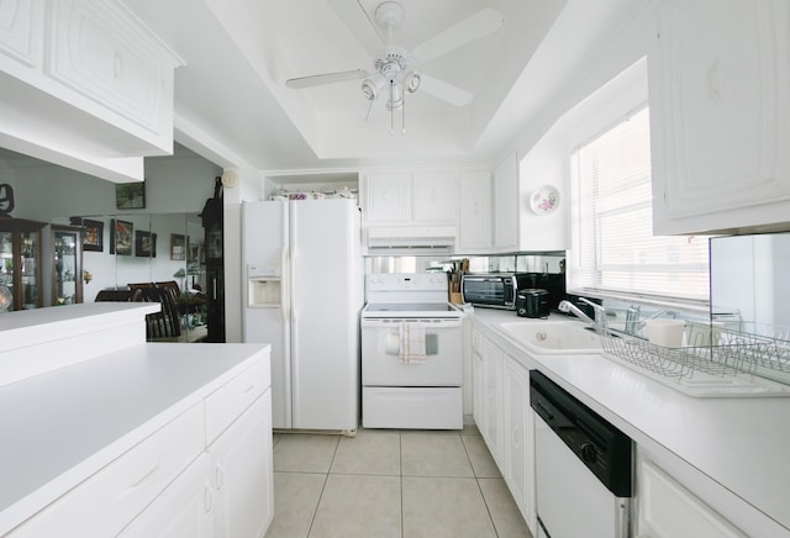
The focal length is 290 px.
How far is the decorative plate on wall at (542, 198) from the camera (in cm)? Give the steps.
Opposite edges: (528, 200), (560, 200)
True size ≈ 23.3 cm
Apparent size = 560 − 528 = 32 px
Depth = focal length × true size ÷ apparent size = 290 × 23.3 ÷ 32 = 211.2 cm
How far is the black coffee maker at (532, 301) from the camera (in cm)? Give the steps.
Opposite edges: (515, 304), (548, 304)
True size ≈ 23.8 cm
Apparent size = 548 − 515 = 33 px
Depth = focal length × true size ÷ apparent size = 290 × 23.8 ÷ 33 = 209.2 cm
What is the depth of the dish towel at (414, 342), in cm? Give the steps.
Opposite edges: (412, 321), (412, 364)
True size ≈ 32.9 cm
Apparent size = 364 − 321 = 43 px
Depth = focal length × true size ÷ apparent size = 290 × 32.9 ÷ 43 = 221.9 cm
